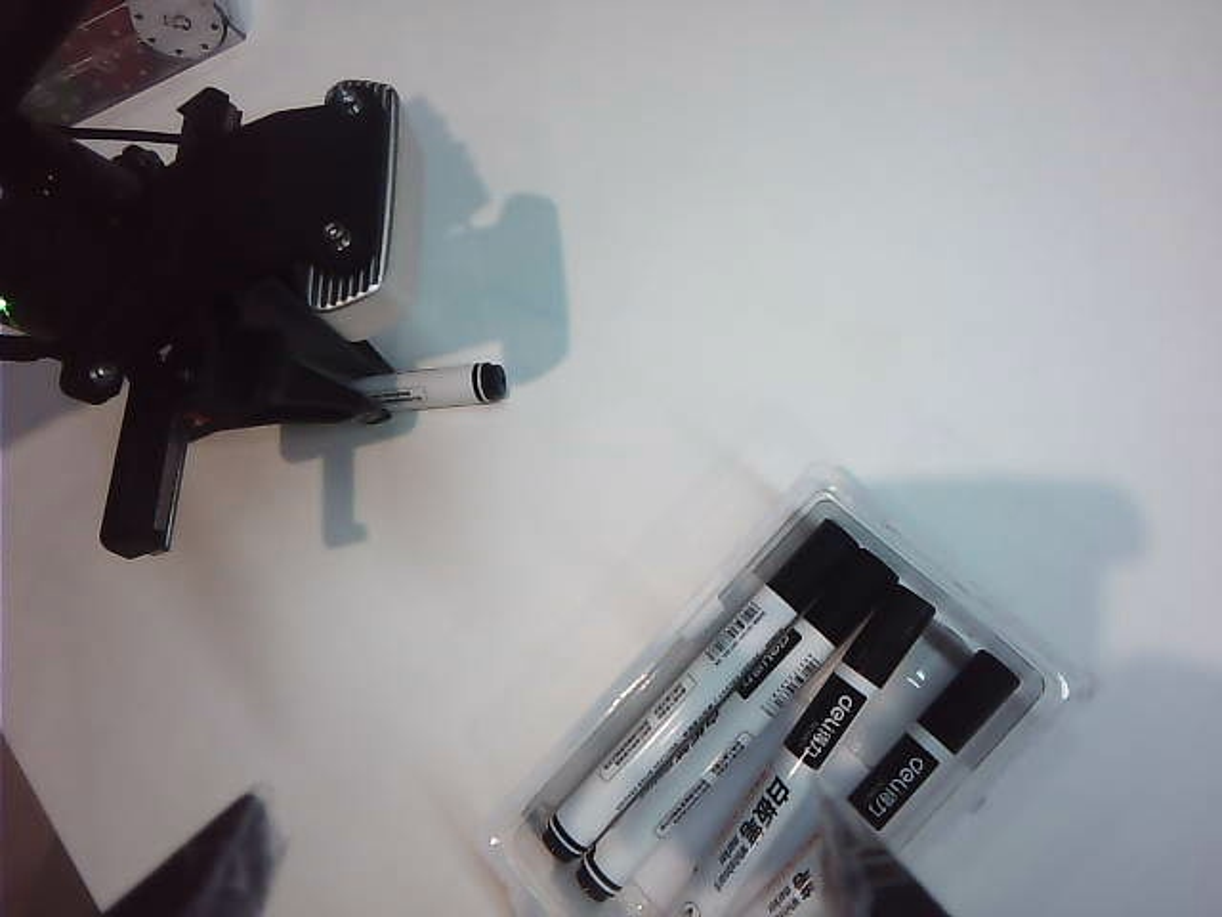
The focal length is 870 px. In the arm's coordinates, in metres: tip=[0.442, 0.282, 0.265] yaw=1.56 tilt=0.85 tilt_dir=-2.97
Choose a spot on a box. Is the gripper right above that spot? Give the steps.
Box: at (1043, 669)
Spot straight below the gripper: (727, 739)
Error right in the picture ≈ 0.099 m
Error up in the picture ≈ 0.023 m
Picture right, in the arm's axes = (cos(yaw), sin(yaw)) = (cos(1.56), sin(1.56)) = (0.011, 1.000)
Picture up, in the arm's axes = (-sin(yaw), cos(yaw)) = (-1.000, 0.011)
Move = error right · picture right + error up · picture up = 0.099 · (0.011, 1.000) + 0.023 · (-1.000, 0.011) = (-0.022, 0.099) m
New position = tip + move = (0.442, 0.282) + (-0.022, 0.099) = (0.420, 0.381) m
Length of the move = √((-0.022)² + 0.099²) = 0.101 m
Lined up (within 0.02 m)? 0.101 ≥ 0.02, so no
